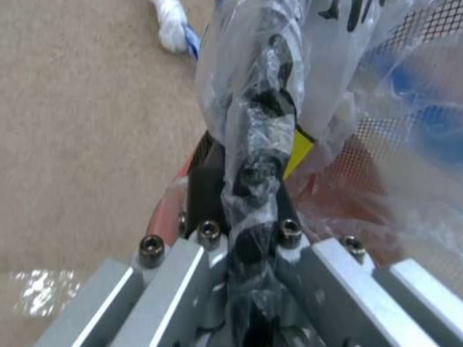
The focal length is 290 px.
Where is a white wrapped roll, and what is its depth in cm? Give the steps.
Pixel: (169, 9)
Edge pixels: (155, 11), (180, 3)
Apparent span = sqrt((180 - 155)^2 + (11 - 3)^2) = 26 px
Real span: about 4.8 cm
Distance = focal length * real span / apparent span = 290 * 4.8 / 26 = 53.5 cm
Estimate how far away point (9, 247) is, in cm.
38.9
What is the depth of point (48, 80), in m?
0.466
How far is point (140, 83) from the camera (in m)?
0.517
